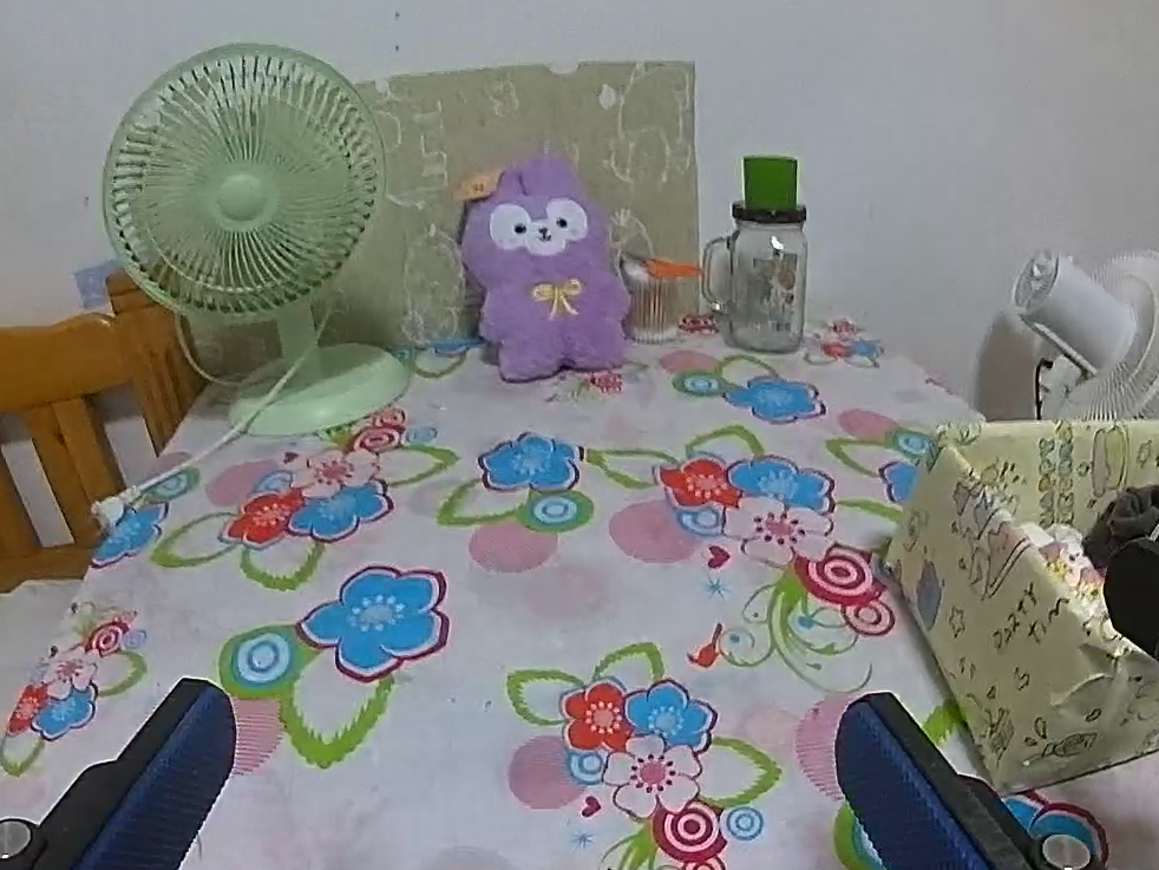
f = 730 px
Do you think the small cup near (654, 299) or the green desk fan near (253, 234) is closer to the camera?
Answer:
green desk fan
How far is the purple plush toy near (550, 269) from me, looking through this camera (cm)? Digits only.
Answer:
62.4
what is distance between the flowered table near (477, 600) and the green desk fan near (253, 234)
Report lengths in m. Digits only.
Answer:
0.302
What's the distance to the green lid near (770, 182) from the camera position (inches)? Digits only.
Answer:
23.4
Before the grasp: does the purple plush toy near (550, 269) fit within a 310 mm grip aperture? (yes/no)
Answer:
Yes
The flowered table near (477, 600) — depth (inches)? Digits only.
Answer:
15.4
